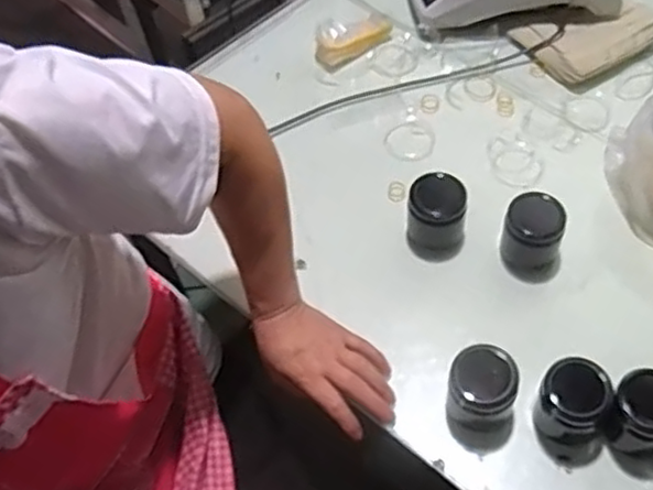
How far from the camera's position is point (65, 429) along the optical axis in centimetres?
58.1

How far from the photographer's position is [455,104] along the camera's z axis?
0.967 m

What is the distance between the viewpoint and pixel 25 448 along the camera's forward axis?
21.93 inches

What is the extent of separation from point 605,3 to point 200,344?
720 millimetres

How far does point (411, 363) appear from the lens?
780 mm

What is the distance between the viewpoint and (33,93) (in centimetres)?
44.4

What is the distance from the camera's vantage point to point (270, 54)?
3.408 ft

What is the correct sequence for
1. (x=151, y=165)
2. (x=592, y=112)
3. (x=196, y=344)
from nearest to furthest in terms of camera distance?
(x=151, y=165) → (x=196, y=344) → (x=592, y=112)

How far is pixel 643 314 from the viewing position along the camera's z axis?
2.496 feet

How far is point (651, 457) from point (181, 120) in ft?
1.749

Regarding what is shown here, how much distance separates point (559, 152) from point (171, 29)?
705mm

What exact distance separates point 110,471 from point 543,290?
1.584 ft

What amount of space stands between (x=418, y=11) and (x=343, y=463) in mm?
621

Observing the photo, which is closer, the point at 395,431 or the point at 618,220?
the point at 395,431

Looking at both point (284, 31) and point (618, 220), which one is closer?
point (618, 220)

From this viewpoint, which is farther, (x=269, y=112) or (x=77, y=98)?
(x=269, y=112)

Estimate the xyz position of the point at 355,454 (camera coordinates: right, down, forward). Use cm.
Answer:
(3.5, 23.4, 81.8)

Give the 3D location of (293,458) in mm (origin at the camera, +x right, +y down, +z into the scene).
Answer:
(-33, 240, 833)

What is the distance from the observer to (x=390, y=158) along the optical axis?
91.8 centimetres

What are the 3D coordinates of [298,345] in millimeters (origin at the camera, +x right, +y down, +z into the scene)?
(-25, 101, 743)

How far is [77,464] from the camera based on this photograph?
2.034ft

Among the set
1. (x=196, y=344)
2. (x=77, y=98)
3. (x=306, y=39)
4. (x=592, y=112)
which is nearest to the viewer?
(x=77, y=98)

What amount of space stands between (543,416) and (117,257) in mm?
425
